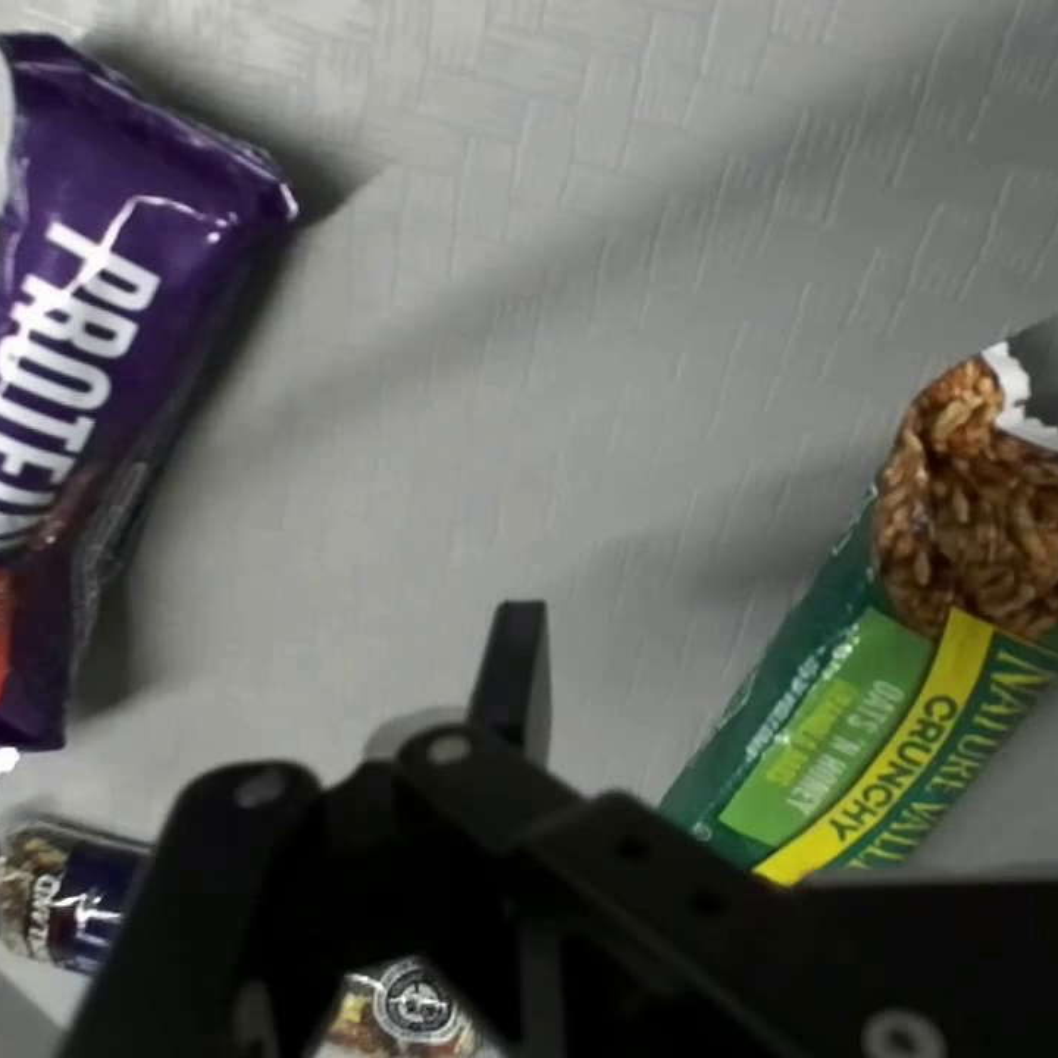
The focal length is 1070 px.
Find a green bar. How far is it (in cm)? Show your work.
Location: (860, 706)
Edges: (821, 568), (1035, 702)
Span in pixels = sqrt((1035 - 821)**2 + (702 - 568)**2) = 252 px
Real span ~ 4.1 cm
Depth = focal length * real span / span in pixels = 1070 * 4.1 / 252 = 17.4 cm
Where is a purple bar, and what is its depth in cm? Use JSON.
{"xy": [68, 382], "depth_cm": 17.1}
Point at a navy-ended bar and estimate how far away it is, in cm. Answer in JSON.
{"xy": [72, 888], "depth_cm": 24.2}
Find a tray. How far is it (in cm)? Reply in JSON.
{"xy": [510, 440], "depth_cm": 19.3}
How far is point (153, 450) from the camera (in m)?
0.194
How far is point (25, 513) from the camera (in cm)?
17.9
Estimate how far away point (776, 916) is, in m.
0.081
